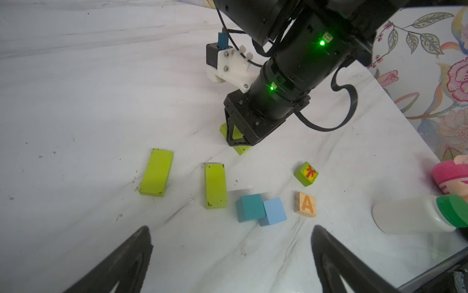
**Question:** What translation, in cm, carries the fingertip point onto the white bottle? Express it along the camera axes: x right, y down, z forward.
**Answer:** (28.6, 4.8, 14.6)

